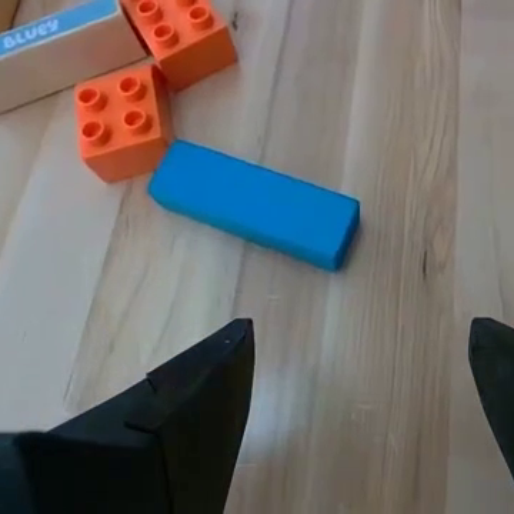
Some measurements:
Query: In this camera frame, is the long blue block at (254, 204) above or below where the gripper is pointing, i.e. should it move up or down?
[a] up
[b] down
Result: [a]
Query: Lining up with the tan block at (33, 53) — what's the left/right and up/down move for the gripper?
[a] 5.0 in left, 2.8 in down
[b] 5.0 in left, 2.8 in up
[c] 5.0 in right, 2.8 in down
[d] 5.0 in right, 2.8 in up
Result: [b]
Query: I need to line up with the long blue block at (254, 204). How far sideways?
[a] 1.3 in left
[b] 1.3 in right
Result: [a]
Query: How much approach distance remains between the fingertips and the tan block at (33, 53)?
[a] 4.2 in
[b] 2.7 in
Result: [a]
